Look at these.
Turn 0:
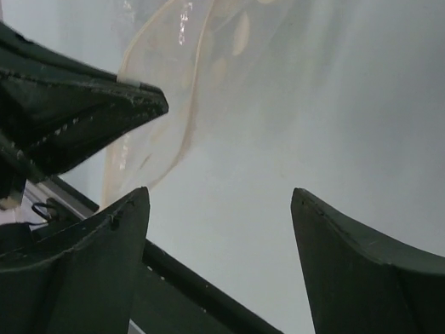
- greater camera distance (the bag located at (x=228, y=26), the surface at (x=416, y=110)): The bag located at (x=228, y=26)
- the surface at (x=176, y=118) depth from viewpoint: 0.380 m
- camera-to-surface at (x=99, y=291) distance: 0.090 m
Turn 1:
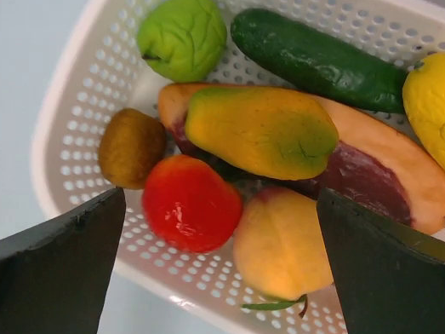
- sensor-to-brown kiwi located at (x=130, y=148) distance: 0.278 m
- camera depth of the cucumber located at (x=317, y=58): 0.247 m
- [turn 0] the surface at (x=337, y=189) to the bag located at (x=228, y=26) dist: 0.180 m
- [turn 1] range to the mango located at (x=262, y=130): 0.236 m
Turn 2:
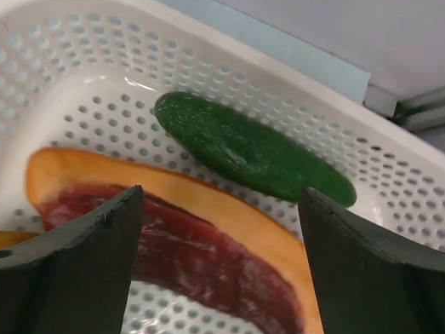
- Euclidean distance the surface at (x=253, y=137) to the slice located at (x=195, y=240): 0.080 m
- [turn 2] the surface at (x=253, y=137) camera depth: 0.227 m
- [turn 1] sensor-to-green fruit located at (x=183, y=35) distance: 0.251 m
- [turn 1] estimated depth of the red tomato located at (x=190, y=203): 0.250 m
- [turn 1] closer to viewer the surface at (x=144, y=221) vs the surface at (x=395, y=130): The surface at (x=395, y=130)
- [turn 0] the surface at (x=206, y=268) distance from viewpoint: 0.406 m
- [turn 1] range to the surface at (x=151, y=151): 0.289 m
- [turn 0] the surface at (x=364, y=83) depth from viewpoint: 0.247 m
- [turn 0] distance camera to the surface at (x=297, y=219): 0.137 m
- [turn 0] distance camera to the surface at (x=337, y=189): 0.280 m
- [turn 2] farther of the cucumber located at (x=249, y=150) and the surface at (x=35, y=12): The cucumber located at (x=249, y=150)
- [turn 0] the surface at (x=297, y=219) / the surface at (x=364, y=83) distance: 0.158 m
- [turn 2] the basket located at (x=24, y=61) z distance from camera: 0.195 m
